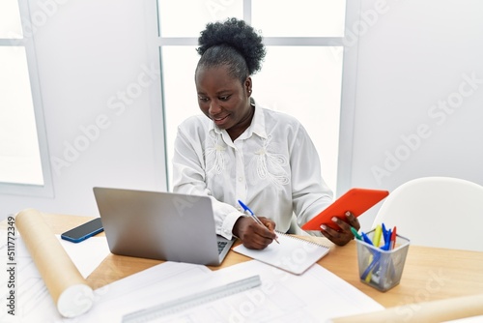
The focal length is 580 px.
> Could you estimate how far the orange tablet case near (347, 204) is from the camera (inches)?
51.3
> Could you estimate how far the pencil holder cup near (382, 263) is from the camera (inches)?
46.4
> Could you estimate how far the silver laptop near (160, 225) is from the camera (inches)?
49.3
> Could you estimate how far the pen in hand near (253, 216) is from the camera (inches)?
55.1
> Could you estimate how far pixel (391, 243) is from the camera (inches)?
47.3
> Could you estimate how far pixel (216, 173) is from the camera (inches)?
66.3
